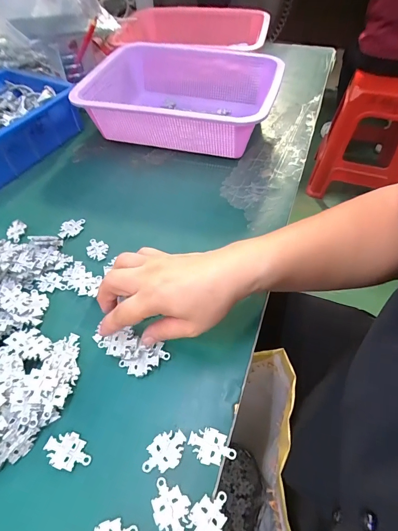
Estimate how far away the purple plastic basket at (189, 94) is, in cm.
52.1
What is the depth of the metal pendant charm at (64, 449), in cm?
25.1
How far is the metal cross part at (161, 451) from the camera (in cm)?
24.8
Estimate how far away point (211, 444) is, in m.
0.25
